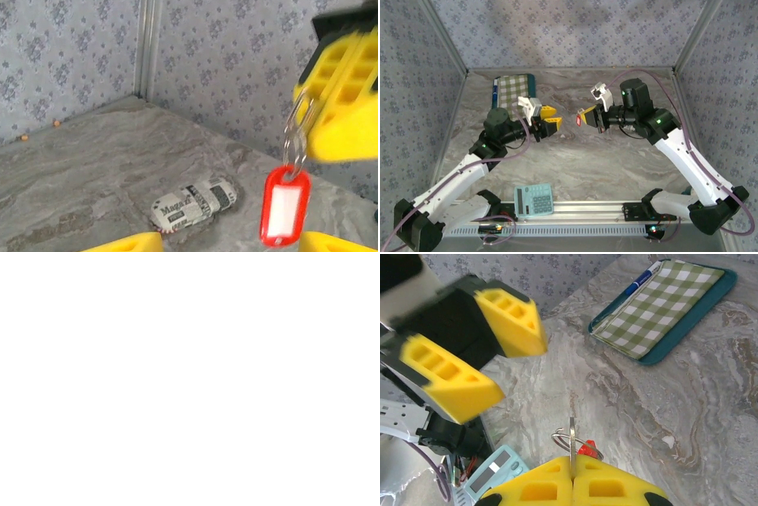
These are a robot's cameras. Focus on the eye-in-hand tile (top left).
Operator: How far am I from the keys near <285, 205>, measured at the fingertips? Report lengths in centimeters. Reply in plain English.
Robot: Close to 6.5 centimetres.
